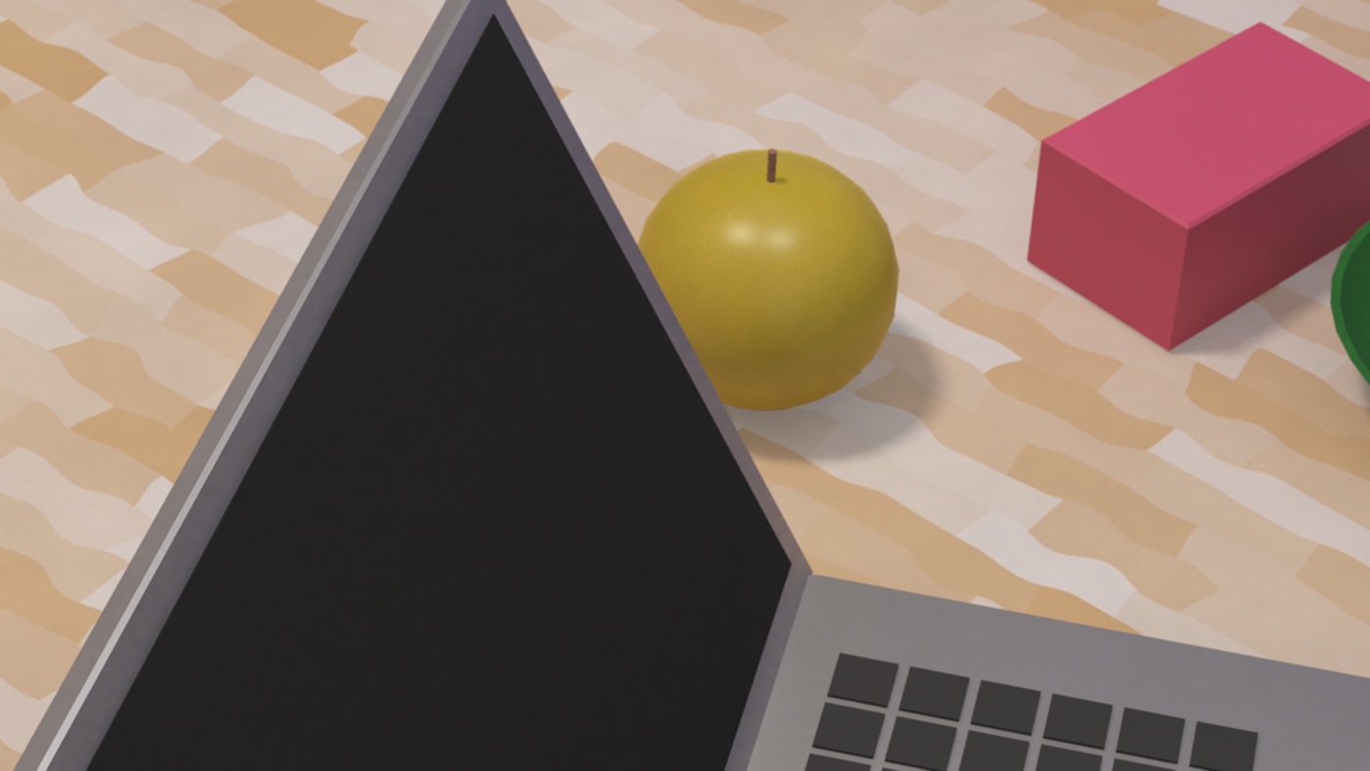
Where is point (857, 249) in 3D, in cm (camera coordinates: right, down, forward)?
(4.9, -3.9, 91.0)

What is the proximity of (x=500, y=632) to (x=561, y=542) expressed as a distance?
0.131 feet

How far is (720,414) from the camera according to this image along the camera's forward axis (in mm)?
846

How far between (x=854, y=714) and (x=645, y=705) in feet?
0.26

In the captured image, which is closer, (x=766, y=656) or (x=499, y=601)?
(x=499, y=601)

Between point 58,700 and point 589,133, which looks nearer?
point 58,700

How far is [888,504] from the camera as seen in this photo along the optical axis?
3.007 feet

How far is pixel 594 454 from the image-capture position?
77.8 cm

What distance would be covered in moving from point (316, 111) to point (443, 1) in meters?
0.08

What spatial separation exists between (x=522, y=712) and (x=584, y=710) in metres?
0.03

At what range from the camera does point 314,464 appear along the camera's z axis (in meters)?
0.67

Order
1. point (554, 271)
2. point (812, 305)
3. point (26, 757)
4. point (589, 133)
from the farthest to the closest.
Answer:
1. point (589, 133)
2. point (812, 305)
3. point (554, 271)
4. point (26, 757)

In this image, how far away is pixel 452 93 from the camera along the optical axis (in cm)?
75.1

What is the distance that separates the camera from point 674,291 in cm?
90.9

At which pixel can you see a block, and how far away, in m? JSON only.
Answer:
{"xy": [1206, 185], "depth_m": 0.958}

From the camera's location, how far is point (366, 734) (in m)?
0.67

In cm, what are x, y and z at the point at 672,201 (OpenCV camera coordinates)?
(-0.4, -5.3, 92.2)

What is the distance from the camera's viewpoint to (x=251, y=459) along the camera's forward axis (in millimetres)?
648
